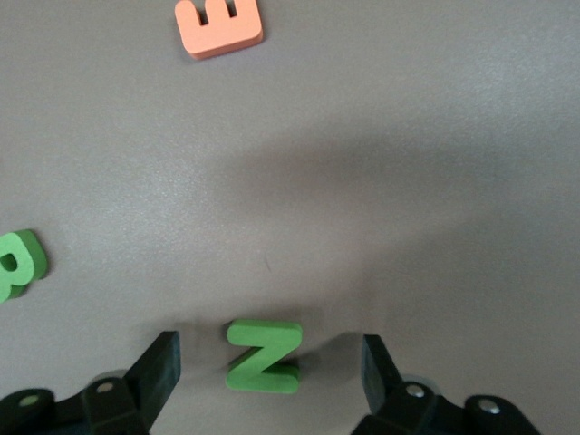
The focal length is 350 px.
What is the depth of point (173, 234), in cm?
15.1
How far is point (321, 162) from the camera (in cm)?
14.7
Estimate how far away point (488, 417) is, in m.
0.09
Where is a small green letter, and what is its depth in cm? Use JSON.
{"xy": [256, 372], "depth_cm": 14.9}
